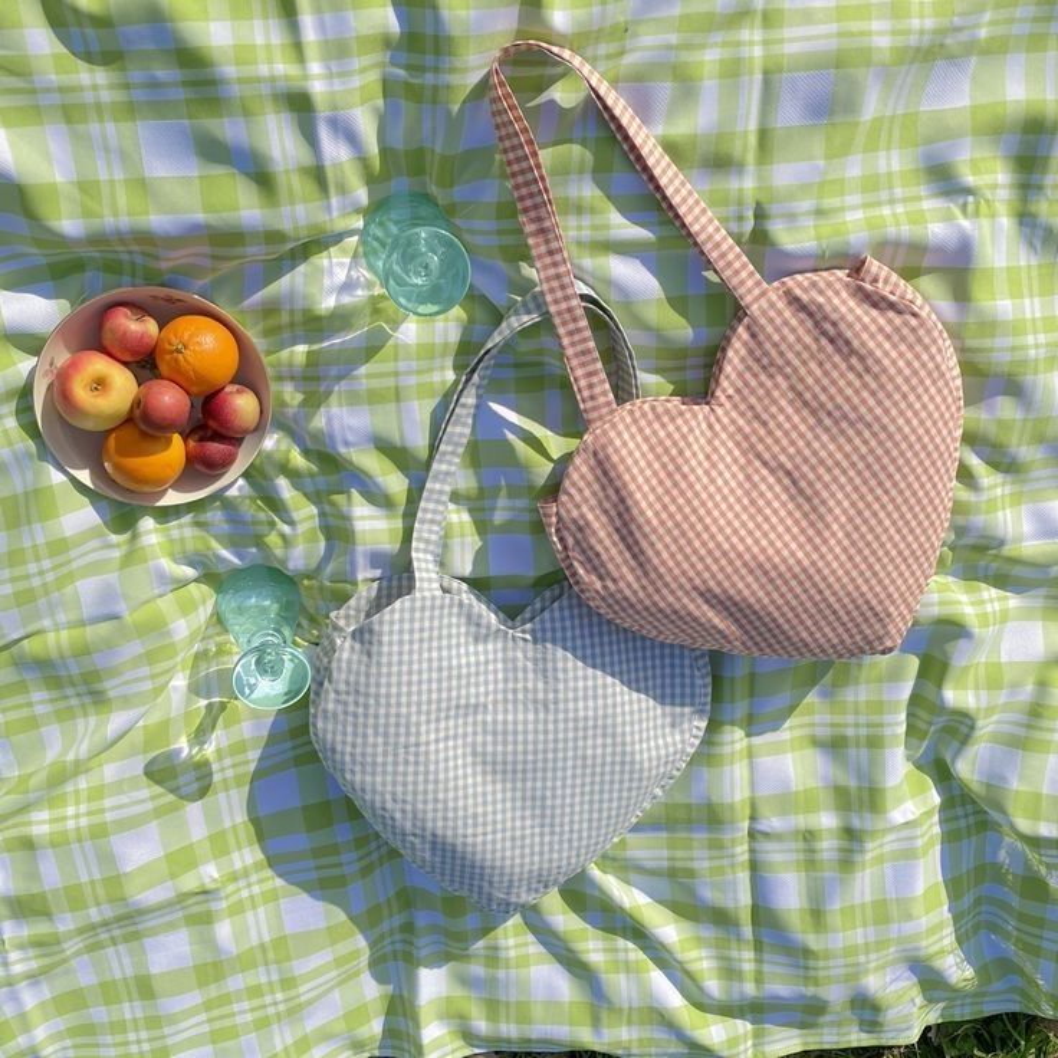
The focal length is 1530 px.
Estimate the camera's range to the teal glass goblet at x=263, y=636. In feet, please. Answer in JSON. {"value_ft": 4.7}
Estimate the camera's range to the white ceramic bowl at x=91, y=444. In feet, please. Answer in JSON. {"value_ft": 4.6}
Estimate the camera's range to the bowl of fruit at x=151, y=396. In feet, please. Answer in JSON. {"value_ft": 4.3}
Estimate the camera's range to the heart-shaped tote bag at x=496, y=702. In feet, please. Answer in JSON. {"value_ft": 4.6}
